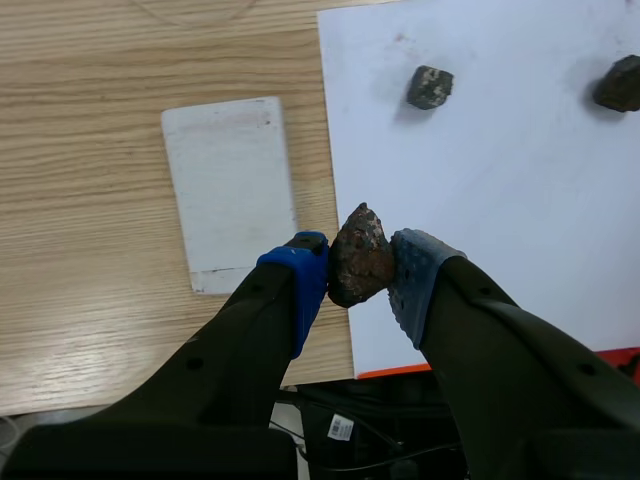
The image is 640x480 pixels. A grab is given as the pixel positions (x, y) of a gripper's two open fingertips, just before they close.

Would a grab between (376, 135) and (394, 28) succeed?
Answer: No

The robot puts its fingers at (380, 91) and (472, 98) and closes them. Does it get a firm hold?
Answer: Yes

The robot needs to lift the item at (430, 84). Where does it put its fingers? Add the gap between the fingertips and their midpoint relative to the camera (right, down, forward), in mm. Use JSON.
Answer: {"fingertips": [[387, 84], [465, 98]], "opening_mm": 41, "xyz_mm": [53, -80, 202]}

